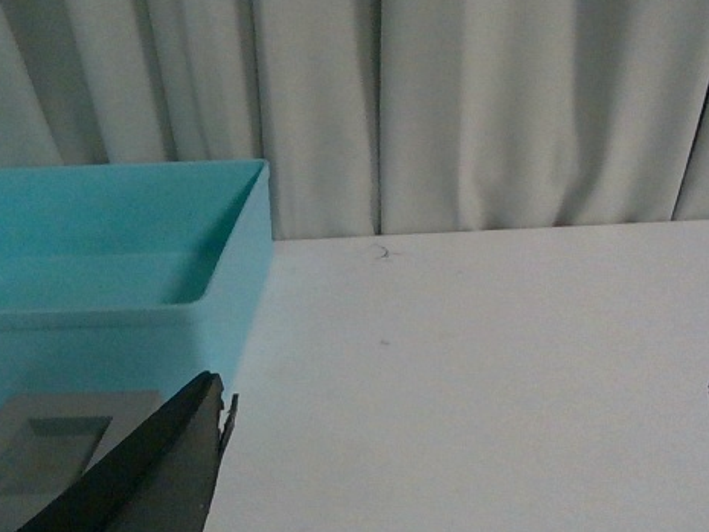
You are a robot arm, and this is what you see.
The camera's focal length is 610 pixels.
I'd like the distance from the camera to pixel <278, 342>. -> 536 mm, roughly.
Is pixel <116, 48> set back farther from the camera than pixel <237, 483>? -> yep
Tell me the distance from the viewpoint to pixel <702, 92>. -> Depth: 558 mm.
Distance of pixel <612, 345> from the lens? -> I'd say 505 mm.
